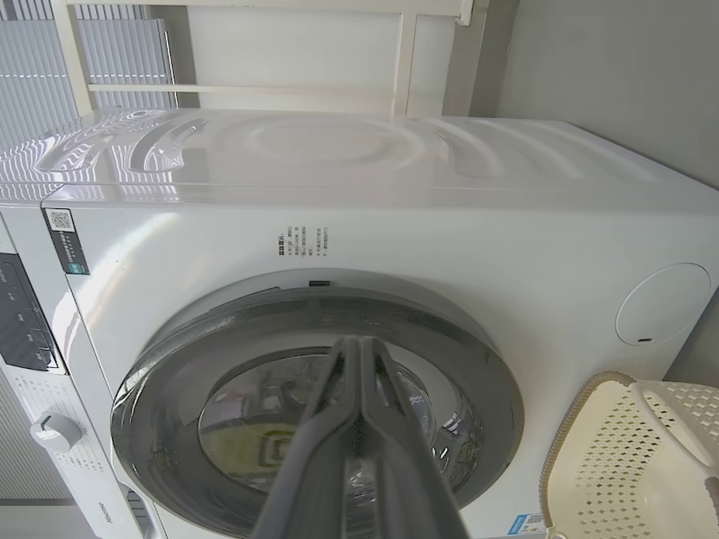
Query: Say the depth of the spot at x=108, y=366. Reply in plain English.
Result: By my estimate, the spot at x=108, y=366 is 42.3 centimeters from the camera.
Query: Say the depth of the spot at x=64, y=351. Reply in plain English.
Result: By my estimate, the spot at x=64, y=351 is 41.2 centimeters from the camera.
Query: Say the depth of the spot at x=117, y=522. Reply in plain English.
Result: By my estimate, the spot at x=117, y=522 is 56.2 centimeters from the camera.
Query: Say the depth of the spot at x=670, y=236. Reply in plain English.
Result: By my estimate, the spot at x=670, y=236 is 39.4 centimeters from the camera.
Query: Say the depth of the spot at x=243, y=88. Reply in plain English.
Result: By my estimate, the spot at x=243, y=88 is 111.4 centimeters from the camera.
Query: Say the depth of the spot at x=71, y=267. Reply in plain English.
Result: By my estimate, the spot at x=71, y=267 is 36.4 centimeters from the camera.
